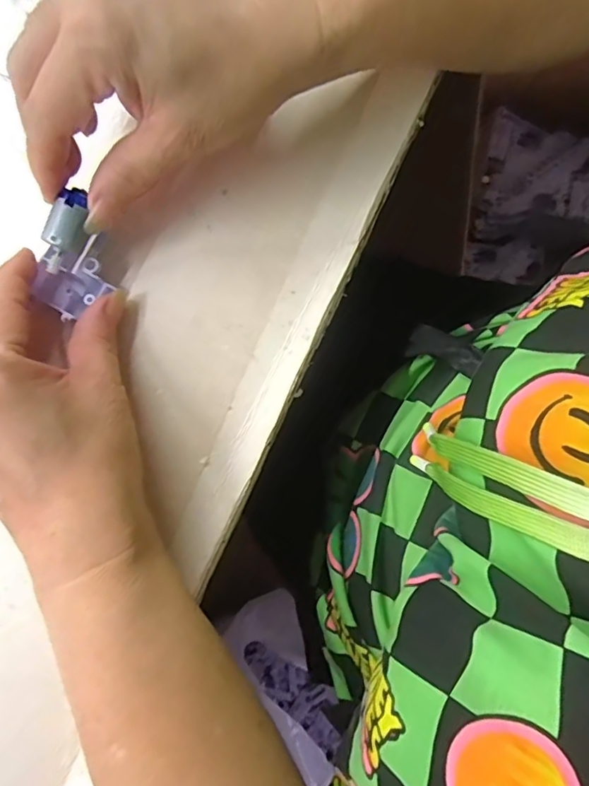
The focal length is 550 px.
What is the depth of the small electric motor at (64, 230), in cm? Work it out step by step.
Opposite edges: (65, 188), (67, 266)
Physical size ~ 3.4 cm
Apparent size = sqrt((67 - 65)**2 + (266 - 188)**2) = 78 px
Distance = focal length * physical size / apparent size = 550 * 3.4 / 78 = 24.0 cm
